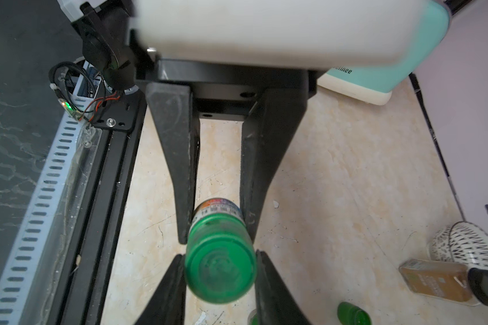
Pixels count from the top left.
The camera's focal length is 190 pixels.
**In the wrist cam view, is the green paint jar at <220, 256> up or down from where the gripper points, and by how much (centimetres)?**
up 1.1

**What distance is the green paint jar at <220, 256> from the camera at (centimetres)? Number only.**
8.6

